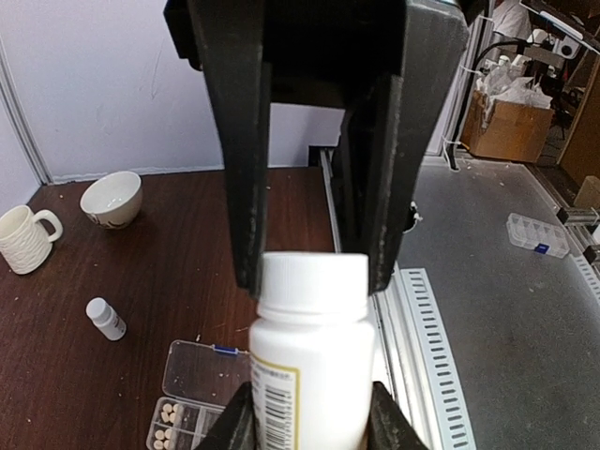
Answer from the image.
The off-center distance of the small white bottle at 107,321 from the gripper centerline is 248 mm left.
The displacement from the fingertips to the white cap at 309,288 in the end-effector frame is 1 mm left, 48 mm up and 6 mm back.
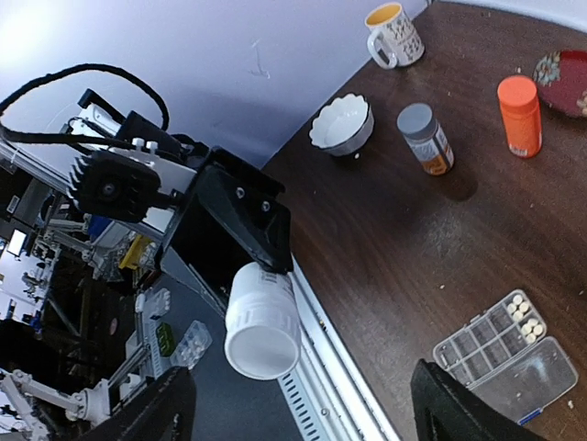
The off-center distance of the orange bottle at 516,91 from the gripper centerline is 260 mm right.
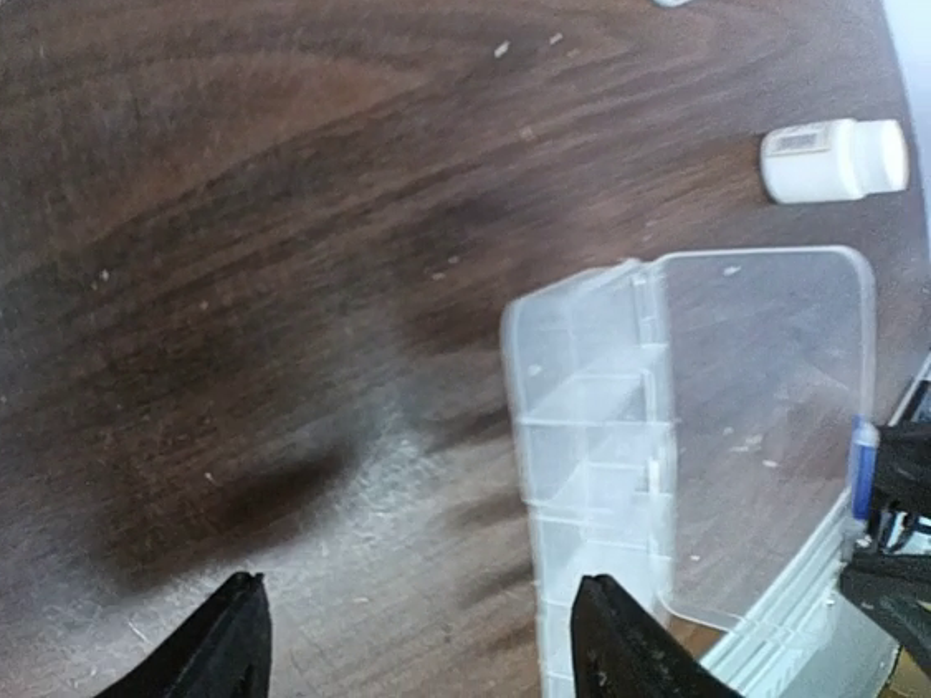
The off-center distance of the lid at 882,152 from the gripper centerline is 172 mm right.
